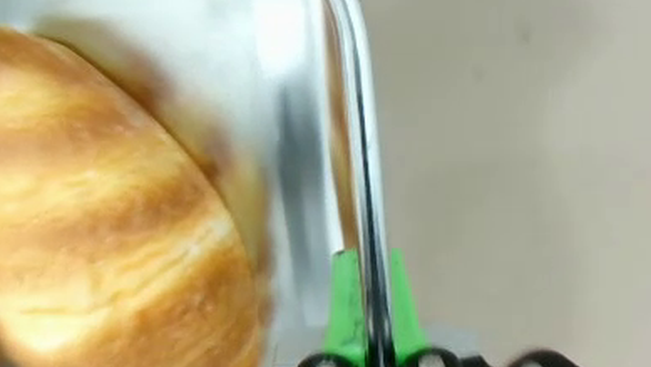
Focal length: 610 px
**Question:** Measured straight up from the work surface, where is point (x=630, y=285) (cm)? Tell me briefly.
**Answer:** Its height is 0.0cm.

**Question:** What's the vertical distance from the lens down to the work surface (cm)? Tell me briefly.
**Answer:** The camera is at 25.1cm.

